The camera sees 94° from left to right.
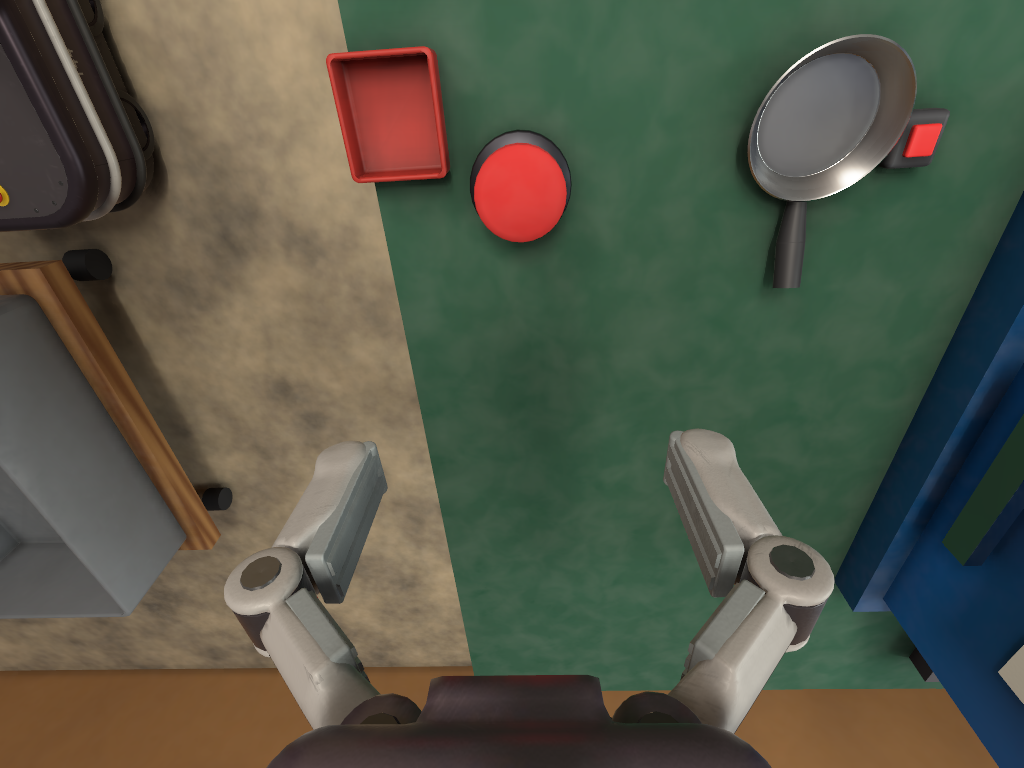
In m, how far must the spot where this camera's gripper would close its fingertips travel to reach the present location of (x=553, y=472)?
0.501

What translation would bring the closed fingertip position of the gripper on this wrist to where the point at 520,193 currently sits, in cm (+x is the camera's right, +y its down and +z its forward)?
(0.4, -17.2, 26.5)

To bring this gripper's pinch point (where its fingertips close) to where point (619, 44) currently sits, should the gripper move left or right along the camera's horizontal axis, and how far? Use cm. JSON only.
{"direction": "right", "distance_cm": 8.0}

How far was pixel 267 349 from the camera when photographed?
1417mm

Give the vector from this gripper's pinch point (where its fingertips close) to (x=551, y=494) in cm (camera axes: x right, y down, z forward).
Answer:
(5.0, 12.8, 51.1)

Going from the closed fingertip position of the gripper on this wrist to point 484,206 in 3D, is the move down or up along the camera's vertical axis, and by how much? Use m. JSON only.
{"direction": "up", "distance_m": 0.163}

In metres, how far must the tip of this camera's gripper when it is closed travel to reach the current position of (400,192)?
0.379

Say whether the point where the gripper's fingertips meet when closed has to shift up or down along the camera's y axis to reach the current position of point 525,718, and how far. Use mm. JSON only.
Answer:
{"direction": "down", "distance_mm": 20}

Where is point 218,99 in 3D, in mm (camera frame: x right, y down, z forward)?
(-660, -640, 1071)

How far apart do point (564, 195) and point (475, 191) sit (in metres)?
0.072

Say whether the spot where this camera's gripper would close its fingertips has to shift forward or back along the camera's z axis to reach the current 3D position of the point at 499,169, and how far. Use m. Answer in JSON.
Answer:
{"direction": "forward", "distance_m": 0.255}

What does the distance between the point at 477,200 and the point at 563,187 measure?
70 mm

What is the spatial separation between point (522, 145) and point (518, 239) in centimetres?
7.2

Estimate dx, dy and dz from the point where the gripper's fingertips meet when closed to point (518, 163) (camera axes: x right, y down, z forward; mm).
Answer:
(3, -190, 253)

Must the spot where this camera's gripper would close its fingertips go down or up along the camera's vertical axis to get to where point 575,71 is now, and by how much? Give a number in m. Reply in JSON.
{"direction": "up", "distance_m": 0.266}

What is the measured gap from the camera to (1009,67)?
370mm

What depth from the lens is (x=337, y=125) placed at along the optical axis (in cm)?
109.4

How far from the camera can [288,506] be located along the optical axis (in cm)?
177.8

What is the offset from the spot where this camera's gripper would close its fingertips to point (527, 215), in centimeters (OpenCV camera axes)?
(1.0, -15.7, 27.4)

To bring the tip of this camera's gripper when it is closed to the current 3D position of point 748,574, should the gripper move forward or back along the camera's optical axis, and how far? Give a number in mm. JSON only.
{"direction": "back", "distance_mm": 37}
